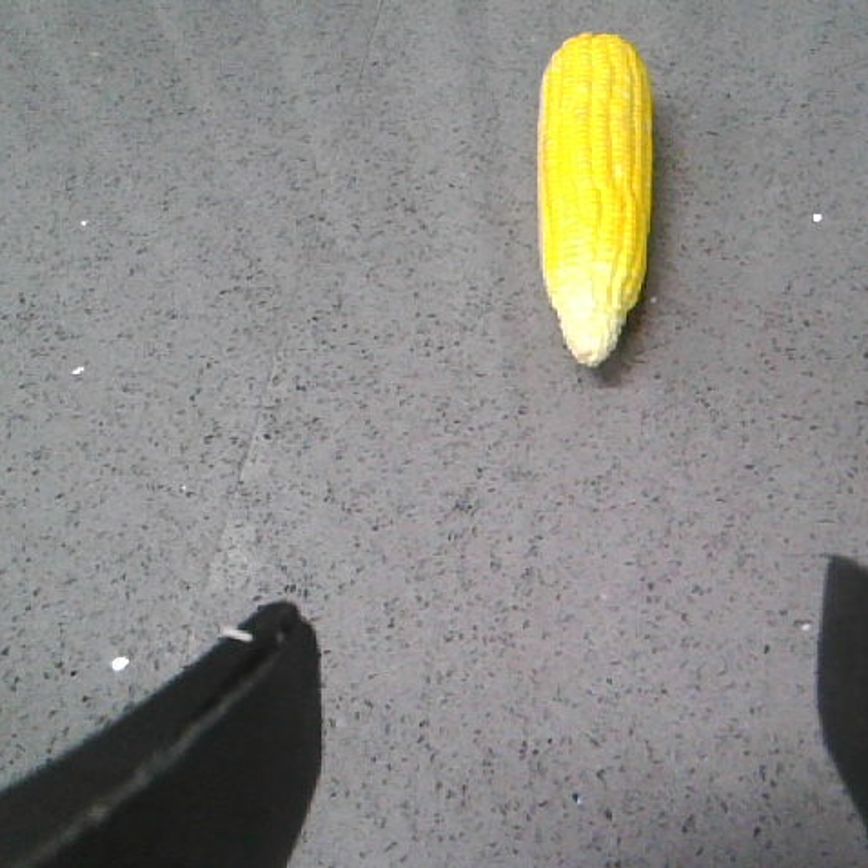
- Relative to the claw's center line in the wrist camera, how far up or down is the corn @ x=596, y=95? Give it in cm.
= up by 6.4
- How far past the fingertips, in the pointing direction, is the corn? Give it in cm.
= 31.0
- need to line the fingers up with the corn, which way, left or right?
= right
